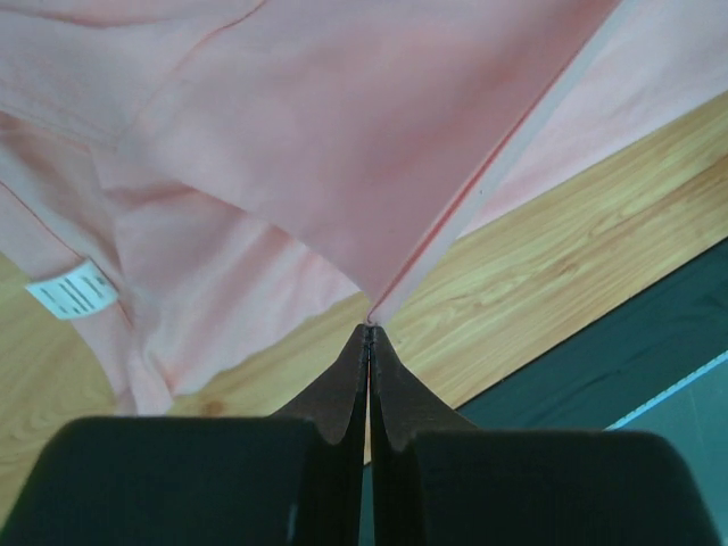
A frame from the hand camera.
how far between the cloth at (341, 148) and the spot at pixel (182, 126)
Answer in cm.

7

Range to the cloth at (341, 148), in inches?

9

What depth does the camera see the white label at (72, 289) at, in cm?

22

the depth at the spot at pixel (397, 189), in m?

0.21

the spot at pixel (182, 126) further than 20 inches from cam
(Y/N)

N

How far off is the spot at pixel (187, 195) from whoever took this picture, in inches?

9

